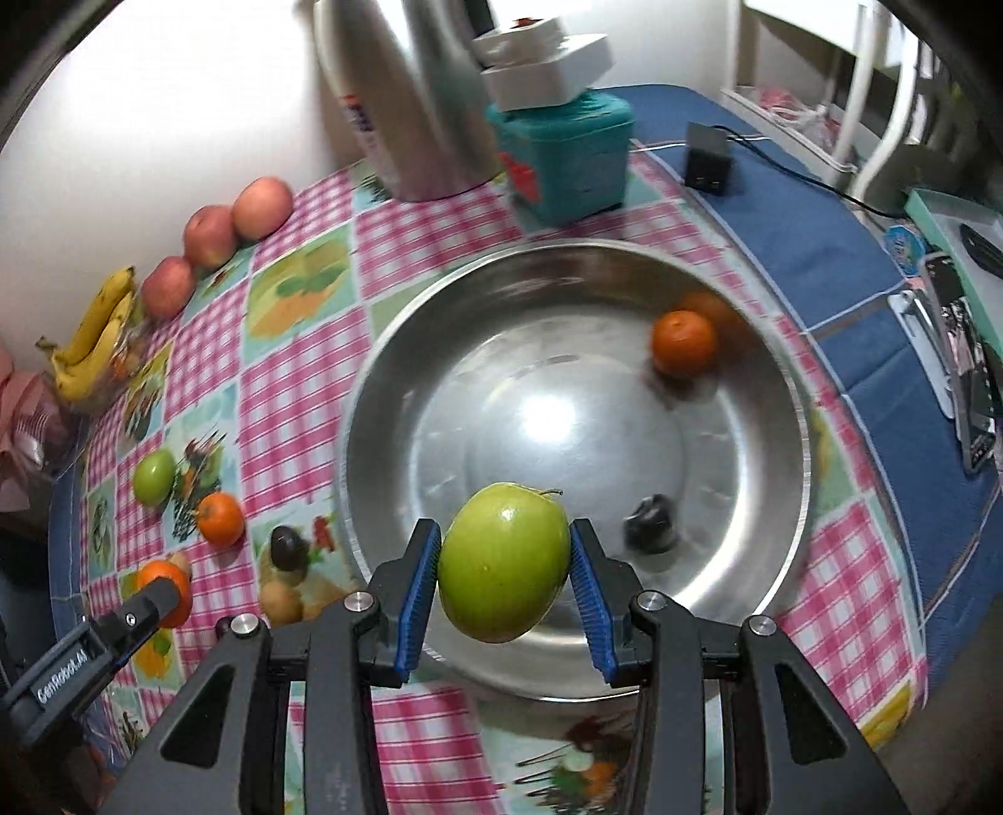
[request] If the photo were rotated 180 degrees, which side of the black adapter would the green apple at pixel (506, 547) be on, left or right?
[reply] right
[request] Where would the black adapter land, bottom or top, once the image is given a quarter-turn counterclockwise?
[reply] top
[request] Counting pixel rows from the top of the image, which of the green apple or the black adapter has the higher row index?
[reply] the green apple
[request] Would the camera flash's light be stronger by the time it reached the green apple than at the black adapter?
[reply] yes
